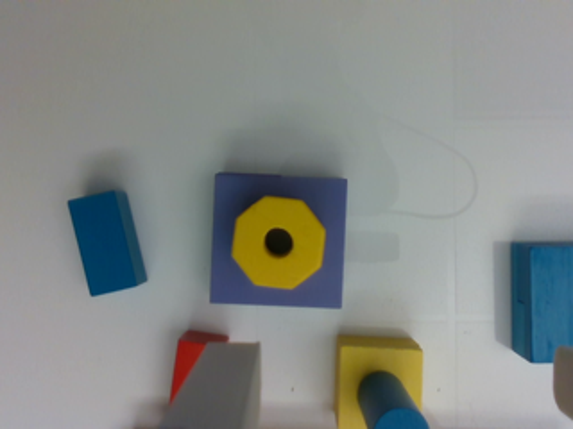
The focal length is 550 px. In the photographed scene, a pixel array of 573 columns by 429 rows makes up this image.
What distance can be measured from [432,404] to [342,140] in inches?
7.18

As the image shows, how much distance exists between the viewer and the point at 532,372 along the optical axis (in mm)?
359

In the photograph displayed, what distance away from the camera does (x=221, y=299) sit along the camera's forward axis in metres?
0.334

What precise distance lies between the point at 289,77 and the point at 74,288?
197 millimetres

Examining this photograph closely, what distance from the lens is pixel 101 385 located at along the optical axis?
363 millimetres

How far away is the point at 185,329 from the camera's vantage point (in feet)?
1.189

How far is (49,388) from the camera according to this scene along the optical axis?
364 mm

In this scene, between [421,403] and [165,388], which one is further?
[165,388]

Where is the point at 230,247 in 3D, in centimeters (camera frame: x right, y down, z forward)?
(-3.5, 2.1, 33.2)

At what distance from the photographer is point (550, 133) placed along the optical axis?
1.174 feet

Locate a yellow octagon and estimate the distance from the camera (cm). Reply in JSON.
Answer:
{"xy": [278, 243], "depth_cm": 32.1}

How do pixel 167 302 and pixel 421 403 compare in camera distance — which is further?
pixel 167 302

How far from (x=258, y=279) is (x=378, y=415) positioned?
0.093 m

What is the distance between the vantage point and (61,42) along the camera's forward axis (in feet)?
1.183

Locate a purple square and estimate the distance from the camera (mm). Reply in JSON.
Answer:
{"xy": [326, 202], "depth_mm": 331}

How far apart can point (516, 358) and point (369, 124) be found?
18.0 centimetres

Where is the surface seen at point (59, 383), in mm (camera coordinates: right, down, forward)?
(-149, 112, 364)

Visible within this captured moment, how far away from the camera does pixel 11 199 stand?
0.362 metres
